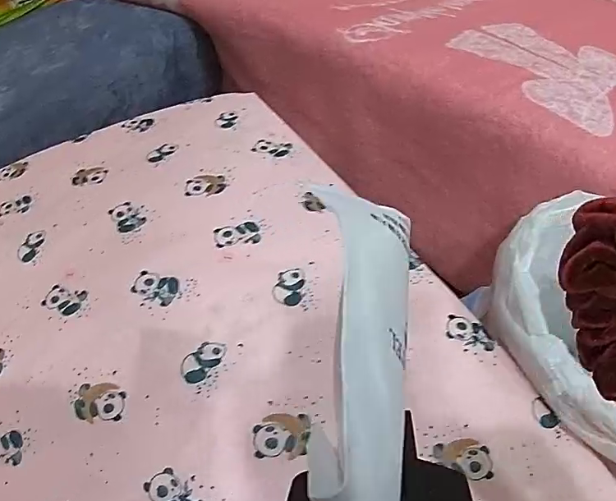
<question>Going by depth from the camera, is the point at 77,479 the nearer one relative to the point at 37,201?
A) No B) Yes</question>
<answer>B) Yes</answer>
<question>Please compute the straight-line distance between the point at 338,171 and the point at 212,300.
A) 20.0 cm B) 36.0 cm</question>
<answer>B) 36.0 cm</answer>
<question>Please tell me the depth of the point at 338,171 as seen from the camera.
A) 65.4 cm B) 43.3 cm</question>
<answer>A) 65.4 cm</answer>
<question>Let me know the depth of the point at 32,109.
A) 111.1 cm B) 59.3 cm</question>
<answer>B) 59.3 cm</answer>
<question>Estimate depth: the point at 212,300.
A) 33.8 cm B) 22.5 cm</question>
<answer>A) 33.8 cm</answer>
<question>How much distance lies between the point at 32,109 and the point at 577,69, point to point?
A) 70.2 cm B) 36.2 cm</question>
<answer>A) 70.2 cm</answer>
